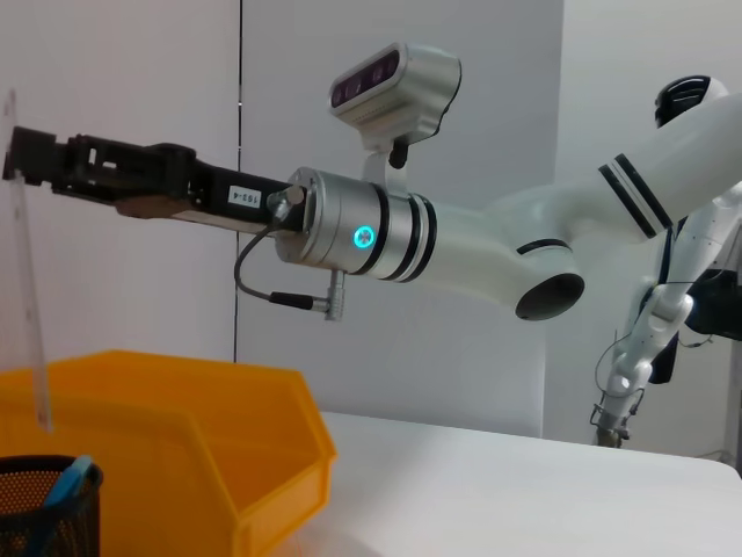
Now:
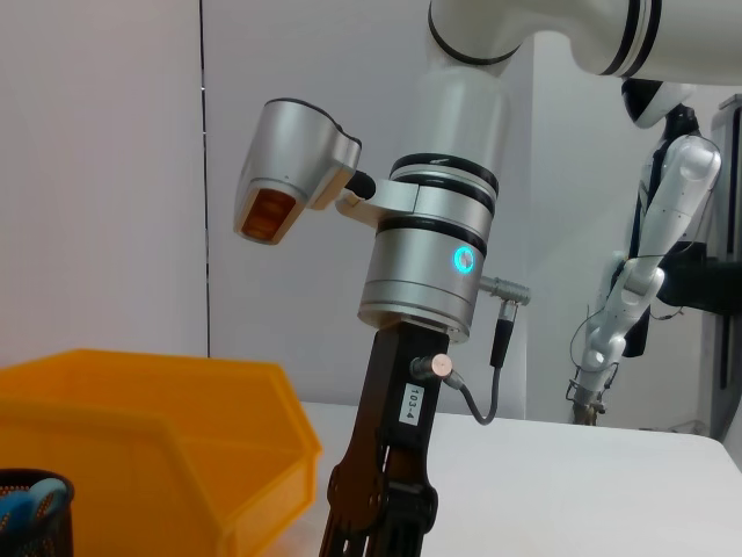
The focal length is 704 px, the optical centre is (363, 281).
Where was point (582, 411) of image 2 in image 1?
[606, 436]
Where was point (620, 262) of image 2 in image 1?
[649, 288]
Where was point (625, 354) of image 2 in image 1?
[651, 380]
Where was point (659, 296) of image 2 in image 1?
[687, 323]
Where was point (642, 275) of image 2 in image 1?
[671, 301]
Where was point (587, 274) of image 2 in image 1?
[616, 298]
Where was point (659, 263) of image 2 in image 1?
[688, 290]
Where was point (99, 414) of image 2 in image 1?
[129, 409]
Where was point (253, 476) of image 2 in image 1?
[270, 476]
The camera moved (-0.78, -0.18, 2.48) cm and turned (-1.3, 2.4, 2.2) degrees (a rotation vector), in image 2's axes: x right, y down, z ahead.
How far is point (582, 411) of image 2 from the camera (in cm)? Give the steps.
Match in image 1: (606, 436)
Lens distortion: small
Corrected for the turn = (606, 436) rotated by (1.3, -2.4, -2.2) degrees = (578, 409)
Disparity in x = 578 - 582 = -4 px, too small to triangulate
Estimated depth ≈ 205.7 cm
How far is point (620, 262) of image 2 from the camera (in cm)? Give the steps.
Match in image 1: (649, 288)
Lens distortion: small
Corrected for the turn = (649, 288) rotated by (1.3, -2.4, -2.2) degrees = (615, 262)
Disparity in x = 615 - 620 = -5 px, too small to triangulate
Estimated depth ≈ 207.1 cm
